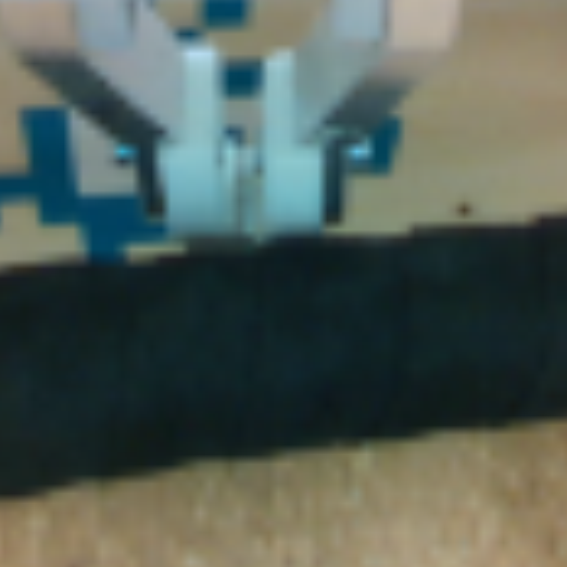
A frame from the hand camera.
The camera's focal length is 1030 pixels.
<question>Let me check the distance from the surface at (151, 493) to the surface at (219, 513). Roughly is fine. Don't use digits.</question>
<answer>two centimetres</answer>
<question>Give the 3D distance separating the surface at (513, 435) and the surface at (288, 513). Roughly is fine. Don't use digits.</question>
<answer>seven centimetres</answer>
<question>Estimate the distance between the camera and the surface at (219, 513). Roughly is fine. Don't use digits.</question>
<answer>twenty-eight centimetres</answer>
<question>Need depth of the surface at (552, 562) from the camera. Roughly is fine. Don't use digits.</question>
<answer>twenty-eight centimetres</answer>
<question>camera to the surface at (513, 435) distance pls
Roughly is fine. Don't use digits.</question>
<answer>thirty centimetres</answer>
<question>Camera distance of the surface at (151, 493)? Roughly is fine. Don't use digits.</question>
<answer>twenty-eight centimetres</answer>
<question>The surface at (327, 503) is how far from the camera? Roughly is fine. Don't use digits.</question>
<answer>twenty-eight centimetres</answer>
